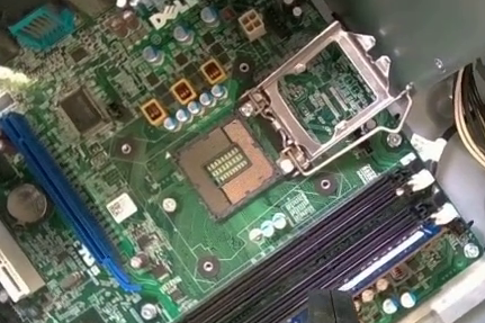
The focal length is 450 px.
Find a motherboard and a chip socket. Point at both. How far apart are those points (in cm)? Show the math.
Motherboard: at (137, 196), depth ≈ 23.3 cm
Chip socket: at (225, 164), depth ≈ 23.4 cm
Offset in the image plane ≈ 4.9 cm
Depth offset = 23.4 − 23.3 = 0.1 cm
Total distance = √(offset in the image plane² + depth offset²) = √(4.9² + 0.1²) = 4.9 cm
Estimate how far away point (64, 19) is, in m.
0.22
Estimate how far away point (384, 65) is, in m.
0.21
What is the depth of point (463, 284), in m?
0.25
